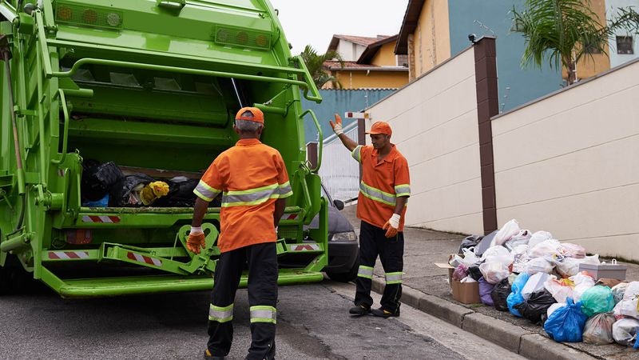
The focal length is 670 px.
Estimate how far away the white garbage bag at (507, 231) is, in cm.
604.7
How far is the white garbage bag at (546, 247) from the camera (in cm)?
537.5
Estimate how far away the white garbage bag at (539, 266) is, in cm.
514.5
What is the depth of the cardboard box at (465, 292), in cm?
561.7
